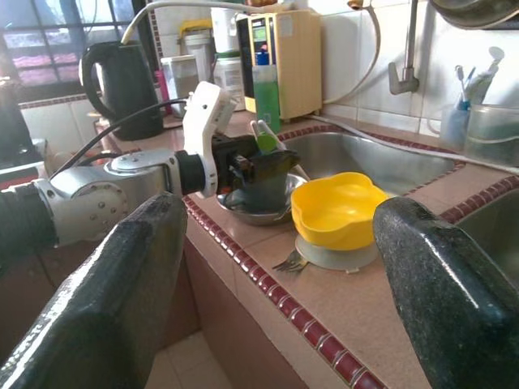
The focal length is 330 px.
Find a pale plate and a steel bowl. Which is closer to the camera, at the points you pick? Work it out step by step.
Pale plate: at (334, 254), depth ~ 34.6 cm
Steel bowl: at (261, 209), depth ~ 43.7 cm
Compare the depths: 34.6 < 43.7
Closer: pale plate
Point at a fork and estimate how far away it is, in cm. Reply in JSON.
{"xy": [290, 261], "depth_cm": 37.6}
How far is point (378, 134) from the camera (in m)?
0.79
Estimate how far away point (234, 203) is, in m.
0.44
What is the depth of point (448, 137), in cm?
64.5
